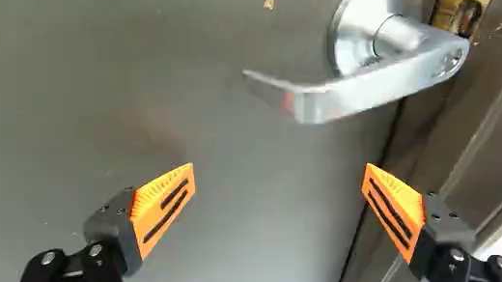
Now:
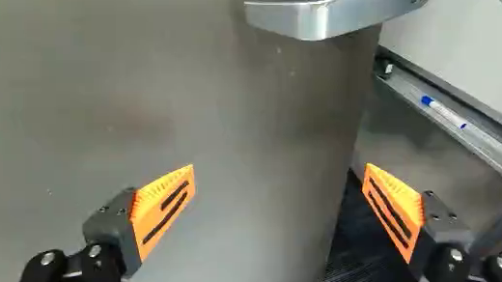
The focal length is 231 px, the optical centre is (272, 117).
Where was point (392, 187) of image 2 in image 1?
on the gripper
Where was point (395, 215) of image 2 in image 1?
on the gripper
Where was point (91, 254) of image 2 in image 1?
on the gripper
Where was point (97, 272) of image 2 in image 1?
on the gripper
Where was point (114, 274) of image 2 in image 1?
on the gripper
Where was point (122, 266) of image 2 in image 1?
on the gripper
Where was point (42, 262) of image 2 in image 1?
on the gripper
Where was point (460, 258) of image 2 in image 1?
on the gripper
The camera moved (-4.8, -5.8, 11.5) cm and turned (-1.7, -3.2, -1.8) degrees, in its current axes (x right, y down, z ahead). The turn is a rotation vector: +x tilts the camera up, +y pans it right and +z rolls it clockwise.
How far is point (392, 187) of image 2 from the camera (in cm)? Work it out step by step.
Match in image 1: it moves with the camera, so can't triangulate
Depth by eye ≈ 14.5 cm
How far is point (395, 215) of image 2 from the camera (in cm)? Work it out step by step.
Match in image 1: it moves with the camera, so can't triangulate
Depth by eye ≈ 13.7 cm
